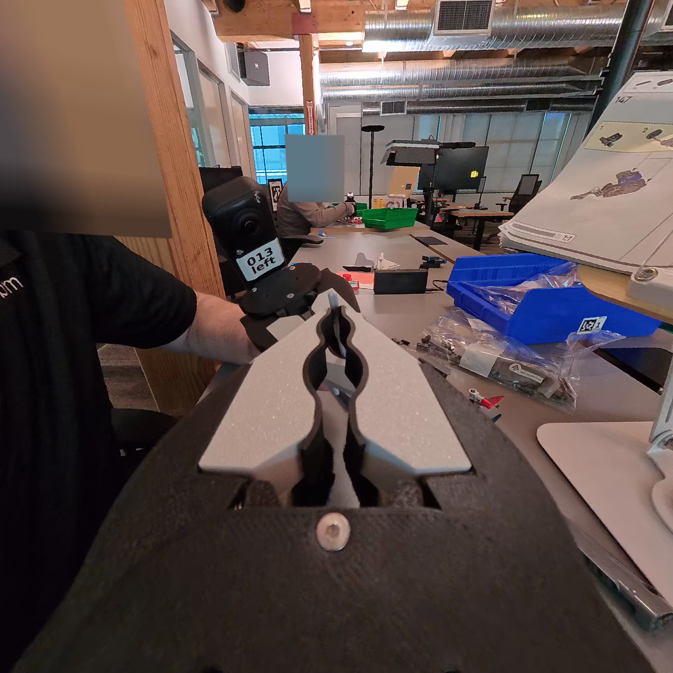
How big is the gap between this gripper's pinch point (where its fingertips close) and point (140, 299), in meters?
0.332

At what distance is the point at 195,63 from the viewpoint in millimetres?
3376

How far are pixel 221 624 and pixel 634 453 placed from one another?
15.50 inches

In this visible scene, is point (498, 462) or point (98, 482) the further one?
point (98, 482)

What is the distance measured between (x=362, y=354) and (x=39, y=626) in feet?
1.103

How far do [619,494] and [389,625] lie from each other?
0.319m

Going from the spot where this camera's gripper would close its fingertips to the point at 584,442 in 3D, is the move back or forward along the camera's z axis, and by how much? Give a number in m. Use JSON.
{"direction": "forward", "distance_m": 0.134}

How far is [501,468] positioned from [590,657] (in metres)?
0.030

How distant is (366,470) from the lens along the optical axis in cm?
7.4

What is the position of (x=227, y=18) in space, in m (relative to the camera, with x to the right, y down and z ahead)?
(-1.458, -4.261, 3.782)

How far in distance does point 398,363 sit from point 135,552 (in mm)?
78

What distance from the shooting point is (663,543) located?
0.206m

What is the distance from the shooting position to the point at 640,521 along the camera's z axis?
0.219 metres

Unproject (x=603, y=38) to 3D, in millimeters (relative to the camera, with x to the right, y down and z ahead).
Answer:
(3348, -3739, 3537)

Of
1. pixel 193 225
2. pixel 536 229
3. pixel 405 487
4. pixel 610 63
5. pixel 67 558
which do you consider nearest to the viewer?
pixel 405 487

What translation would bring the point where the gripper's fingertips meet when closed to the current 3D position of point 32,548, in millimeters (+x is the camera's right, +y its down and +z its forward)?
(-237, 180, 67)

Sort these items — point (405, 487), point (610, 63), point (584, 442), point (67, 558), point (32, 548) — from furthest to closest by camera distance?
1. point (610, 63)
2. point (584, 442)
3. point (67, 558)
4. point (32, 548)
5. point (405, 487)

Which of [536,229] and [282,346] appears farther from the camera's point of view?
[536,229]

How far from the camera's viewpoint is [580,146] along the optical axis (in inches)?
12.29

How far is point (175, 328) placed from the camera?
41.2 centimetres

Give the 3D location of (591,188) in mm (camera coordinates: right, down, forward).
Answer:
(261, -152, 289)

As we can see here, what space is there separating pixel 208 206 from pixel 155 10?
61.7 cm

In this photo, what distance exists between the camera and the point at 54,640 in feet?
0.134

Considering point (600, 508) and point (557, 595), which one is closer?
point (557, 595)

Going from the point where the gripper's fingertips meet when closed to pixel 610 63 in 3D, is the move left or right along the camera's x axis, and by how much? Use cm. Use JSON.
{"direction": "right", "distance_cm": 67.4}

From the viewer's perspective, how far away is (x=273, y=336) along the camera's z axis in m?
0.208

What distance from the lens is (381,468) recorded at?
0.069 meters
